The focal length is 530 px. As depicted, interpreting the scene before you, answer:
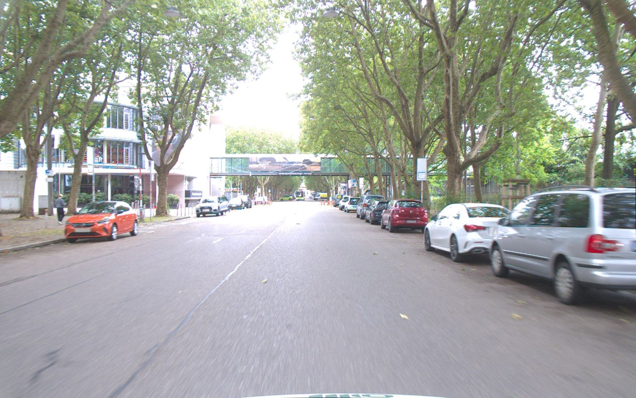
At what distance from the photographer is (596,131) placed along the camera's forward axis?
2775 centimetres

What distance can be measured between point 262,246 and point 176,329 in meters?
10.3

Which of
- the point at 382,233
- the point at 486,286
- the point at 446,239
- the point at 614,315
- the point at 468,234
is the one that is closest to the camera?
the point at 614,315

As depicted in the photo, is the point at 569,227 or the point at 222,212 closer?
the point at 569,227

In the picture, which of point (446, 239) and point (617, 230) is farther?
point (446, 239)

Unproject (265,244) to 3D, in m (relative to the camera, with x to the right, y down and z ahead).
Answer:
(-1.87, 1.50, 17.25)

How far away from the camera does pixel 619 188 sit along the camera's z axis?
29.9 feet

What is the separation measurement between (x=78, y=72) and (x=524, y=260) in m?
36.2

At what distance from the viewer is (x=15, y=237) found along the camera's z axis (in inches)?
808

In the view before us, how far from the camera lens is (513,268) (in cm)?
1045

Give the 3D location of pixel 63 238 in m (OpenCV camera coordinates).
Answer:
(-9.84, 1.56, 20.30)

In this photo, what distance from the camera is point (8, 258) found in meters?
15.0

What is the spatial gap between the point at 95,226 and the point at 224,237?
4.65 meters

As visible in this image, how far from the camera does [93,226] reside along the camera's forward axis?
19465 millimetres

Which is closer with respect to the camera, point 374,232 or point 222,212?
point 374,232

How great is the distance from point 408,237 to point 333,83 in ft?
74.5

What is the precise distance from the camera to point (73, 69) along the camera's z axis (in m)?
33.1

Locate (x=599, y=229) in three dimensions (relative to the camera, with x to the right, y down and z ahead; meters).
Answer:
(3.87, 0.45, 7.48)

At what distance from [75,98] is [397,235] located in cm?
3408

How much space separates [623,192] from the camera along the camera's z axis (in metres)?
7.77

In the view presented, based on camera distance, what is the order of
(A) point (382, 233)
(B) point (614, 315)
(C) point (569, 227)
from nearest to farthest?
1. (B) point (614, 315)
2. (C) point (569, 227)
3. (A) point (382, 233)

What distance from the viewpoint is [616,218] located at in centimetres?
757

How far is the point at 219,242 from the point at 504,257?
10.4m
